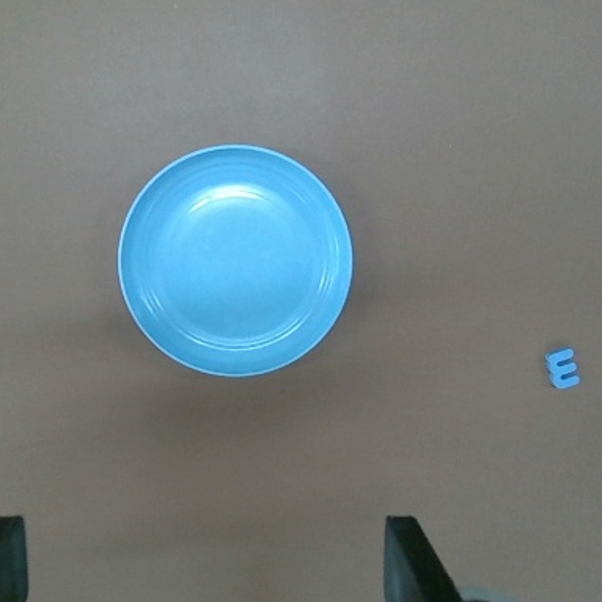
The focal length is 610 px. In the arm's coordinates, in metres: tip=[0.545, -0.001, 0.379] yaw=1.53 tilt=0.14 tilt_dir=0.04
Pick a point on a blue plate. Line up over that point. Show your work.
Blue plate: pixel (234, 249)
Spot straight below the gripper: (228, 272)
Offset right in the picture ≈ 0.006 m
Offset up in the picture ≈ 0.020 m
Picture right, in the arm's axes = (cos(yaw), sin(yaw)) = (cos(1.53), sin(1.53)) = (0.041, 0.999)
Picture up, in the arm's axes = (-sin(yaw), cos(yaw)) = (-0.999, 0.041)
Move = offset right * picture right + offset up * picture up = 0.006 * (0.041, 0.999) + 0.020 * (-0.999, 0.041) = (-0.020, 0.007) m
Target = tip + move = (0.545, -0.001) + (-0.020, 0.007) = (0.525, 0.006) m
Length of the move = sqrt((-0.020)^2 + 0.007^2) = 0.021 m
Lined up to begin with (within 0.02 m)? 0.021 >= 0.02, so no
